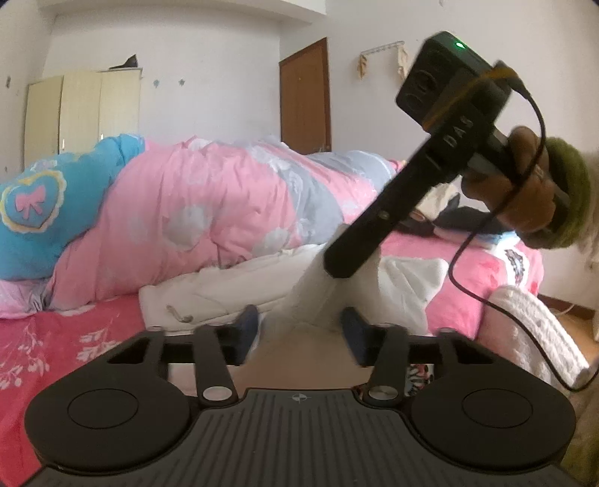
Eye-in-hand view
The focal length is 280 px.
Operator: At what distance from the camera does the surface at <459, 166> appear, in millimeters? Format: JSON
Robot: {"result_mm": 117}
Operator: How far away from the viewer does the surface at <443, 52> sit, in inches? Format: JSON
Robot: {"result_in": 5.6}
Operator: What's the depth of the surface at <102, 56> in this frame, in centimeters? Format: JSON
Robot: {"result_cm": 159.0}
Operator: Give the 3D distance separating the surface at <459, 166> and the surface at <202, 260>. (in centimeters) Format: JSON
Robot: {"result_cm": 54.2}
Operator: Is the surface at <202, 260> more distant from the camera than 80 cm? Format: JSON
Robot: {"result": false}
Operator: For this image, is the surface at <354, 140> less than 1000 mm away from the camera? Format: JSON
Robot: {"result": false}
